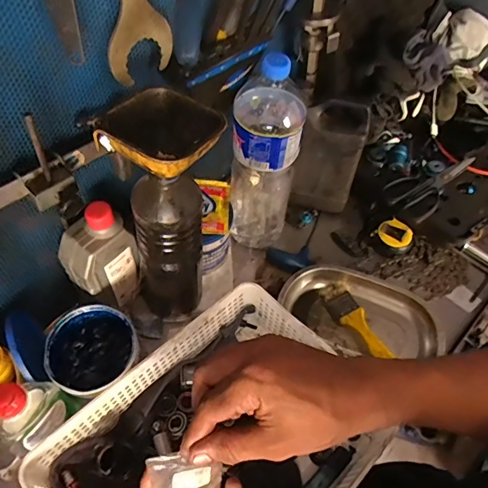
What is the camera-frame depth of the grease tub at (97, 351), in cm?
52.0
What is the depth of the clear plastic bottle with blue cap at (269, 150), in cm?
58.8
